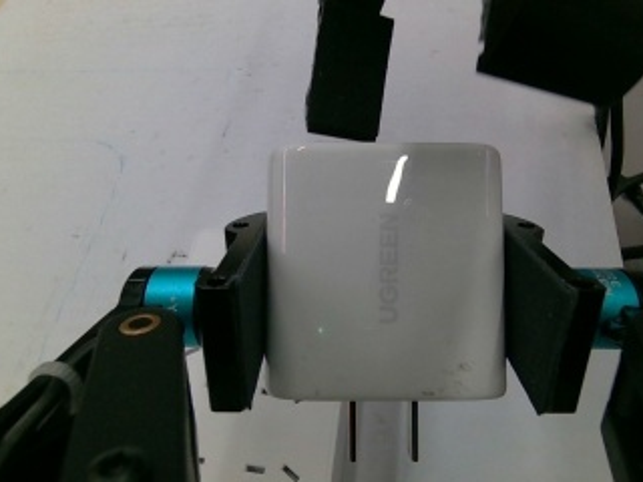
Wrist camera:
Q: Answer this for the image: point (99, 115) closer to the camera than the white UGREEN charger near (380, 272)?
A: Nope.
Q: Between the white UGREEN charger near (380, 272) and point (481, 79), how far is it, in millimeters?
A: 263 millimeters.
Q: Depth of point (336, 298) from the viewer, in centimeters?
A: 7.6 centimeters.
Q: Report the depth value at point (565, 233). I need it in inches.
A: 9.0 inches.
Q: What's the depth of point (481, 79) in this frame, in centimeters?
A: 29.0 centimeters.
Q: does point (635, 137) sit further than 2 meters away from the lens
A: Nope.
